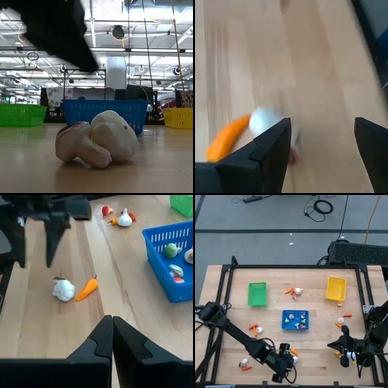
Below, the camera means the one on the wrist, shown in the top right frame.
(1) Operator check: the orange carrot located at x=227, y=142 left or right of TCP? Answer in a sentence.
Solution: It's left for the orange carrot located at x=227, y=142.
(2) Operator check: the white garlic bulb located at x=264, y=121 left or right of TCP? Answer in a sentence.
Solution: It's left for the white garlic bulb located at x=264, y=121.
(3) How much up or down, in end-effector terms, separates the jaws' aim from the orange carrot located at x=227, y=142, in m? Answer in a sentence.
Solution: It's 0.033 m down.
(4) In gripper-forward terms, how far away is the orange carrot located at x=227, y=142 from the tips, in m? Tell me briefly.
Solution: Roughly 0.034 m ahead of the tips.
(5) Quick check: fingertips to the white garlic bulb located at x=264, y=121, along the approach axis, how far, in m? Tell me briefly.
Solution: 0.030 m forward.
